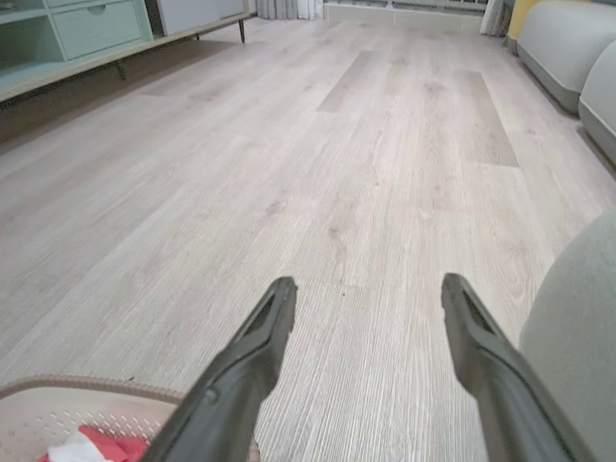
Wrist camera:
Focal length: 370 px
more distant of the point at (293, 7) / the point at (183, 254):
the point at (293, 7)
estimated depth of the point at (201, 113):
1.47 m
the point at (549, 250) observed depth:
0.75 m
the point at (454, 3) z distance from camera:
3.38 m
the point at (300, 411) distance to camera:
0.52 m
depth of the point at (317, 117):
1.44 m
